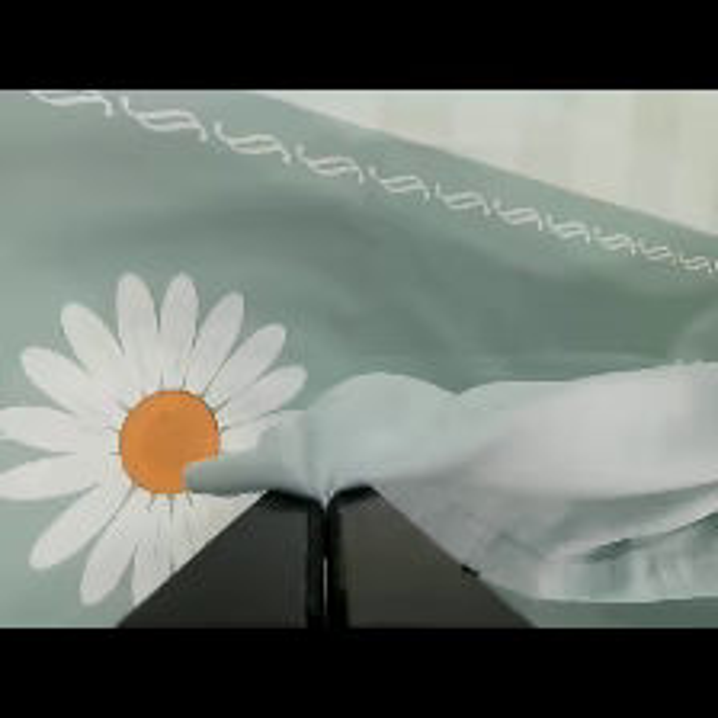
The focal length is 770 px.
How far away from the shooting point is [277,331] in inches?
11.80

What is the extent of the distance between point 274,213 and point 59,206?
0.262 feet

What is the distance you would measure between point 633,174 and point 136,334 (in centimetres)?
27.9

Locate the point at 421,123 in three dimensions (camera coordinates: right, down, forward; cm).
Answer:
(3.8, -10.7, 33.1)

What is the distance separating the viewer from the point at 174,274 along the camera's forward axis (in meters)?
0.277

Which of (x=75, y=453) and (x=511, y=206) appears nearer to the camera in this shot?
(x=75, y=453)

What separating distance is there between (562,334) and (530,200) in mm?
68

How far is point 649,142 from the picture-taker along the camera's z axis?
41.0cm

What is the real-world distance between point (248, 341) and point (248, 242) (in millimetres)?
38

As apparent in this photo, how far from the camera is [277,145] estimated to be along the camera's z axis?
0.971 ft

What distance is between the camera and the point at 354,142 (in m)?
0.314

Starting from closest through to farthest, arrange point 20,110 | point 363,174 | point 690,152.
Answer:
point 20,110 → point 363,174 → point 690,152

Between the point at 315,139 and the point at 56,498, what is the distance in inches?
6.55

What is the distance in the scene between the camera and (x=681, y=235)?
42.8 centimetres

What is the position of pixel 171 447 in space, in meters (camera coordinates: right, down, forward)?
(-0.059, 0.027, 0.279)

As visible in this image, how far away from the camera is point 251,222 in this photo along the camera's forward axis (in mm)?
292

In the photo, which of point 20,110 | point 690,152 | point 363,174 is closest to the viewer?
point 20,110

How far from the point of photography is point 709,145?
437mm

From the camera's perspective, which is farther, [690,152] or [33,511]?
[690,152]

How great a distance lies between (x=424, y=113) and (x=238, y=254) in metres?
0.109

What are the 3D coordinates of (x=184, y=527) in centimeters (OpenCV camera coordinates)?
(-5.5, 5.7, 28.4)

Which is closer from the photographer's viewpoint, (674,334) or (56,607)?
(56,607)

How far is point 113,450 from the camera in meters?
0.268
